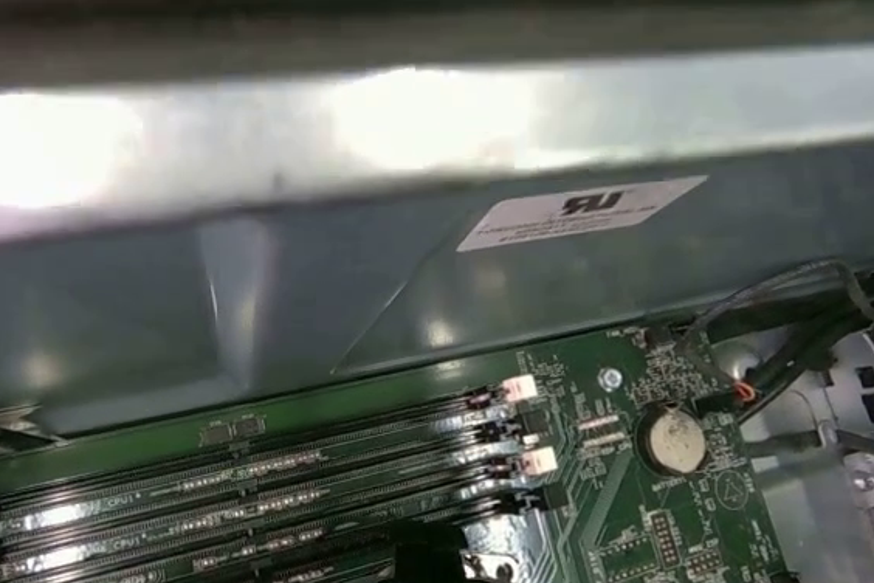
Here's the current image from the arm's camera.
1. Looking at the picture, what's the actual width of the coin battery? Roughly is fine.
2 cm or so.
